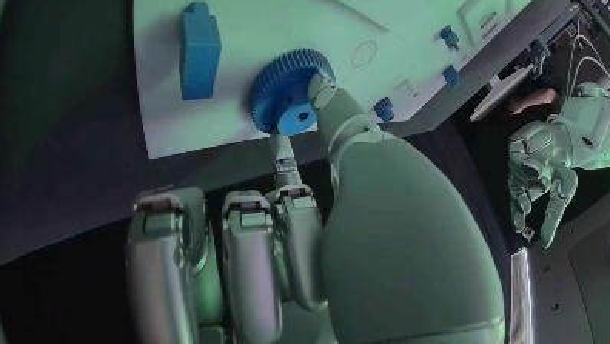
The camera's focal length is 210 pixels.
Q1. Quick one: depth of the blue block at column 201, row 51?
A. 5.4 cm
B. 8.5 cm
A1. A

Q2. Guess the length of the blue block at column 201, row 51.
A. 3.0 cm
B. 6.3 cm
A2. A

